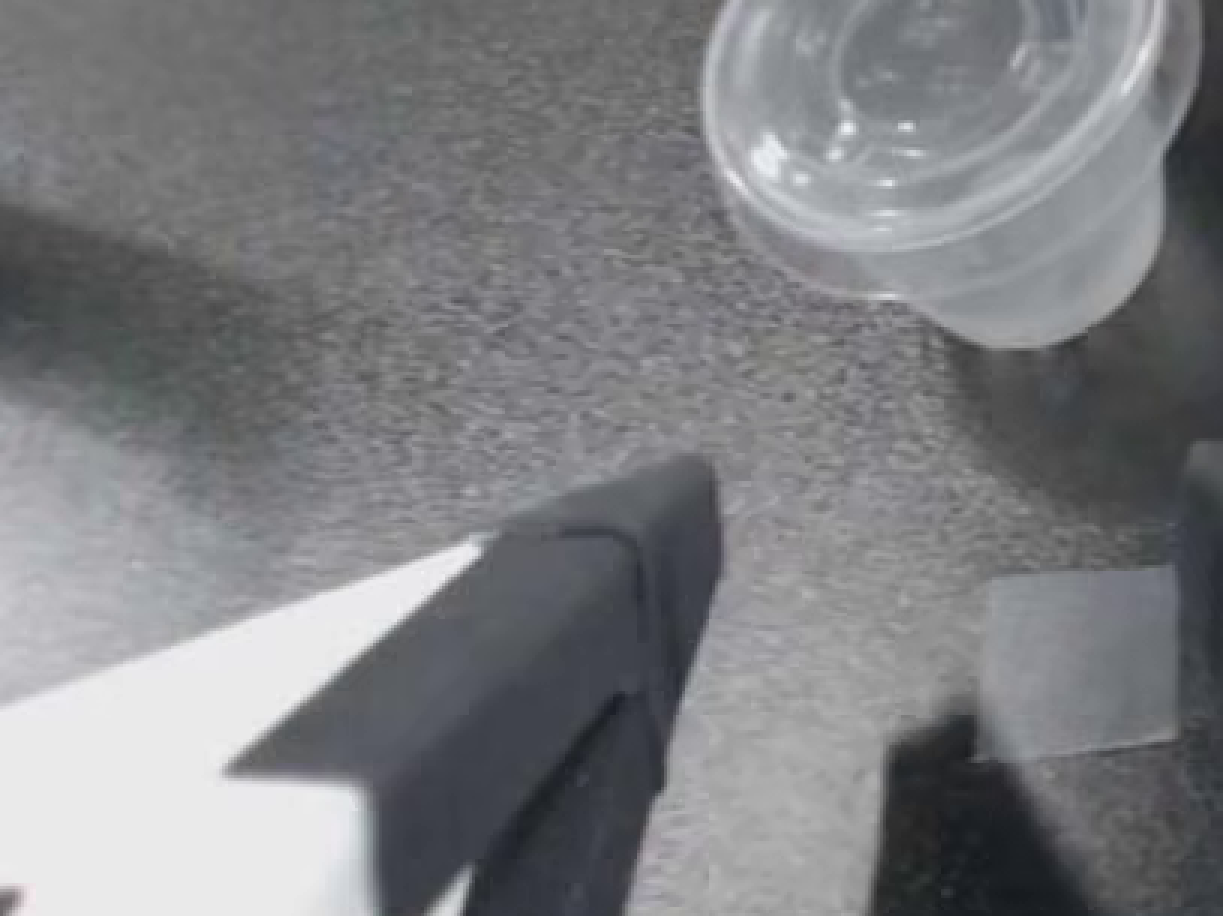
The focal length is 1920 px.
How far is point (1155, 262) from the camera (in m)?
0.189
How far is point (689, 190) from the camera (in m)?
0.215
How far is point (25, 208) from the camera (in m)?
0.257
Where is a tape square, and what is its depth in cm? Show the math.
Pixel: (1080, 659)
Endpoints: (977, 671), (1178, 657)
Span in pixels = √((1178 − 977)² + (671 − 657)²) = 201 px
True span ≈ 1.9 cm
Distance from the camera = focal length × true span ÷ span in pixels = 1920 × 1.9 ÷ 201 = 18.1 cm
